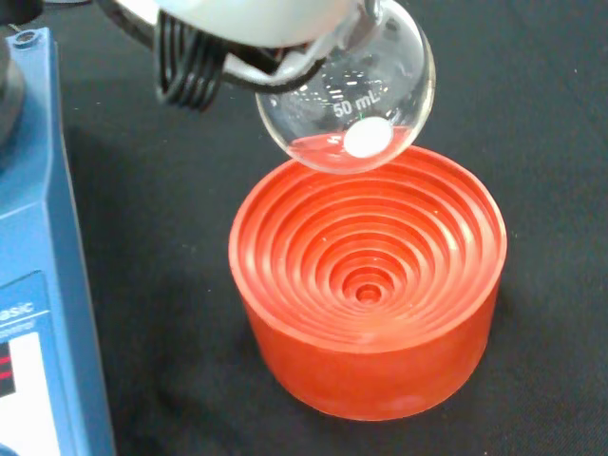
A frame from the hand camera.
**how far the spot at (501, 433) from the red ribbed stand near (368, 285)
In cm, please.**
About 7.0 centimetres.

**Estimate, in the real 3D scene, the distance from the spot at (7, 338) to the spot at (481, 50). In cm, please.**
About 29.8 centimetres apart.

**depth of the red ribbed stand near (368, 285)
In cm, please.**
The red ribbed stand near (368, 285) sits about 22.8 centimetres away.

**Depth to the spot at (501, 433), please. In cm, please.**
Somewhere near 20.2 centimetres.

